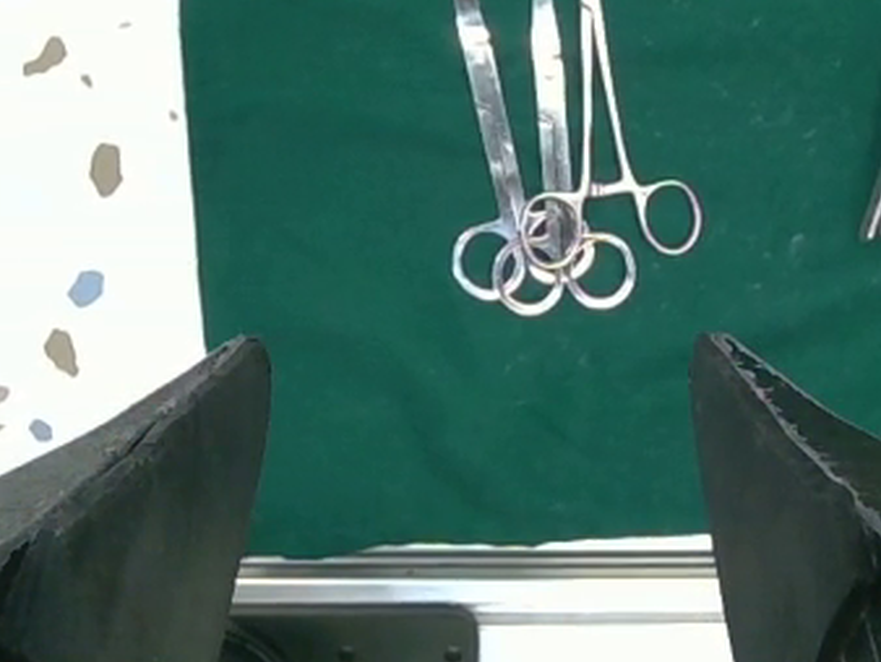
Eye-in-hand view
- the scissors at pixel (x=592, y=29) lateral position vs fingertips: right: 0.03 m
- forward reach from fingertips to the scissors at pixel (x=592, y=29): 0.22 m
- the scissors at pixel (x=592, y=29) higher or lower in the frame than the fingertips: higher
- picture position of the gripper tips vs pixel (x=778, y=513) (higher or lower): higher
